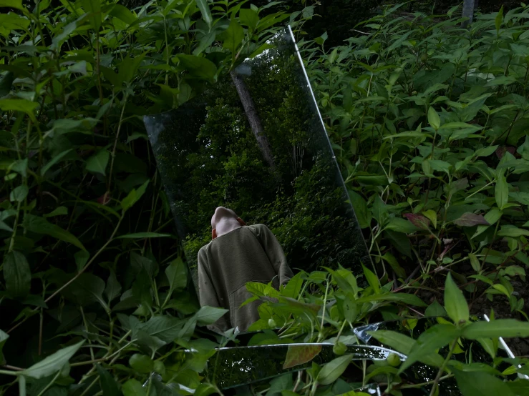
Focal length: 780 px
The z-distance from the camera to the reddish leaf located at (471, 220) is 83.5 in.
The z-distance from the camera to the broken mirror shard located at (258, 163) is 83.8 in.
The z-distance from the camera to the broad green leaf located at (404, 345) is 56.2 in.
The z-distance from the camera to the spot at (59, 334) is 76.8 in.
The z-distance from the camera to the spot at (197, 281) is 80.2 in.
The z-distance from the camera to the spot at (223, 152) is 83.5 in.
